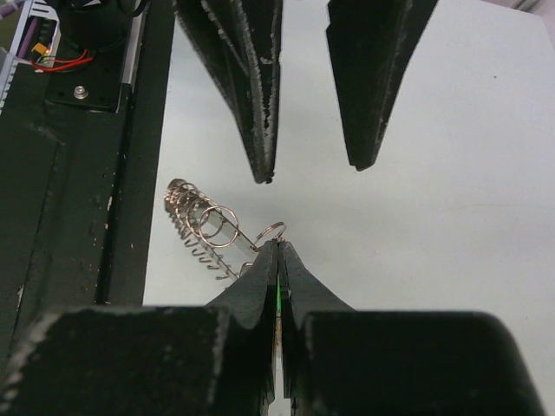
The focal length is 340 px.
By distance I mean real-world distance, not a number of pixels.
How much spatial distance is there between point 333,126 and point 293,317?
411 millimetres

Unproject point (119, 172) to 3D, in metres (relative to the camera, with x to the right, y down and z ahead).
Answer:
(-0.173, -0.041, 0.359)

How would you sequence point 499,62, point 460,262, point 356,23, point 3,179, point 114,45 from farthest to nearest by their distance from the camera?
point 499,62
point 460,262
point 114,45
point 3,179
point 356,23

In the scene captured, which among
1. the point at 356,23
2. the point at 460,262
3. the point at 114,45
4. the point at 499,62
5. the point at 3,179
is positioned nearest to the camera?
the point at 356,23

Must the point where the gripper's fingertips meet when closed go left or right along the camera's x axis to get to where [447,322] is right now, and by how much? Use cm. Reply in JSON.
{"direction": "right", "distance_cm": 1.8}

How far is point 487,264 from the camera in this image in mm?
447

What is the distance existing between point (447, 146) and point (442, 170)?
4.4 centimetres

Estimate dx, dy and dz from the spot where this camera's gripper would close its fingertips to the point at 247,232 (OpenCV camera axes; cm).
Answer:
(-3.6, 0.8, 22.5)

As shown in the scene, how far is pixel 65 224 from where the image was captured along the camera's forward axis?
1.067 ft

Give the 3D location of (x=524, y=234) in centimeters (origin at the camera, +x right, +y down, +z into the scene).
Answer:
(34.8, 3.5, 48.1)

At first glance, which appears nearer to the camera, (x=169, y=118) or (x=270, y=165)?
(x=270, y=165)

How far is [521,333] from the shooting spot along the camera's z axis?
0.43 metres

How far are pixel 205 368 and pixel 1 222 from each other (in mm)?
378

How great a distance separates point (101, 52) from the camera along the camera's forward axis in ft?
1.28

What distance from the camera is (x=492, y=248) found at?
1.503ft

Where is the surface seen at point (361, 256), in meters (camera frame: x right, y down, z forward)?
(0.094, 0.054, 0.402)

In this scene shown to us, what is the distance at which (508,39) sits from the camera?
629 millimetres

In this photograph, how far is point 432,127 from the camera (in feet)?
1.65

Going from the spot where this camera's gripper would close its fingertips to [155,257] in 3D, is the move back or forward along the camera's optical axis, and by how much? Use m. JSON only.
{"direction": "forward", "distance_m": 0.192}

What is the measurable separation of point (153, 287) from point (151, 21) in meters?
0.34

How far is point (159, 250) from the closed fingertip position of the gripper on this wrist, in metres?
0.23

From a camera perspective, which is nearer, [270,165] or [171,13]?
[270,165]

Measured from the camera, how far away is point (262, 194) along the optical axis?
15.52 inches

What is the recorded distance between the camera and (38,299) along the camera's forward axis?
29.9 cm

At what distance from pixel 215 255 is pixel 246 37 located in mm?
281

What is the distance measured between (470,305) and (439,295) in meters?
0.05

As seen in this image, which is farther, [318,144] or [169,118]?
[318,144]
